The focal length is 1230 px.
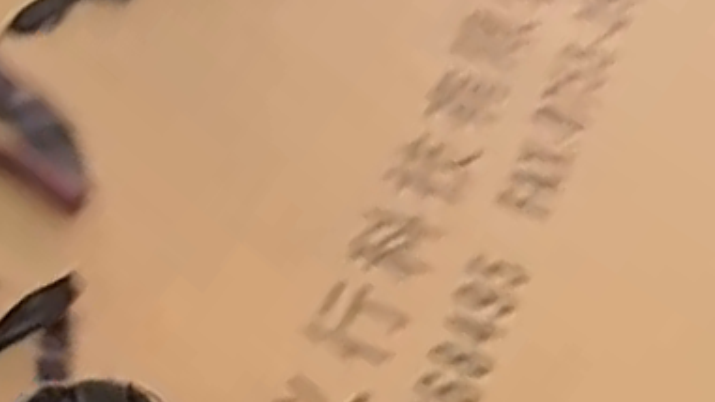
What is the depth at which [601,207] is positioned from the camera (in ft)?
1.513

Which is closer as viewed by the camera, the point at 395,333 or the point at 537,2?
the point at 395,333

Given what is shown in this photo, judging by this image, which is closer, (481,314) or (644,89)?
(481,314)

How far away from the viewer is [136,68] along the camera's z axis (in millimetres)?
516

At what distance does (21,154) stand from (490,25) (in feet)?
0.650

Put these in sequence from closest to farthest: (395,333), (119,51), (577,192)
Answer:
(395,333) → (577,192) → (119,51)

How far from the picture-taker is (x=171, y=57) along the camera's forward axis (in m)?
0.527

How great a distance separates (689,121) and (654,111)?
0.60 inches

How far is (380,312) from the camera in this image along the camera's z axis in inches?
16.66

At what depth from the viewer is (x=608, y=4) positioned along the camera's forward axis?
0.531 meters

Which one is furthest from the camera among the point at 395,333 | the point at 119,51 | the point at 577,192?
the point at 119,51

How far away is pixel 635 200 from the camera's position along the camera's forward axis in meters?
0.467

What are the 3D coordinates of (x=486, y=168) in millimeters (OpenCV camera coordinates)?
(47, -12, 467)

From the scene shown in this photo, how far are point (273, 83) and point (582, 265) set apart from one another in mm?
172

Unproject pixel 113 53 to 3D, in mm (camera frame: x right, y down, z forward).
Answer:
(-102, -62, 512)

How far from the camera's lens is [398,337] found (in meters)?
0.418

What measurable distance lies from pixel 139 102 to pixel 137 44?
1.02 inches

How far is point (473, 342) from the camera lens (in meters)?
0.419

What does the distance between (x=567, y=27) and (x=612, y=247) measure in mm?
110

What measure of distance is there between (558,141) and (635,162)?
0.029 m

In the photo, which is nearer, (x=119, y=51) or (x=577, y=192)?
(x=577, y=192)

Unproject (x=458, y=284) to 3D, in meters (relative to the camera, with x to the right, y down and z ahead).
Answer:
(0.035, 0.029, 0.434)

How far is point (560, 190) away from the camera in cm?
46.4
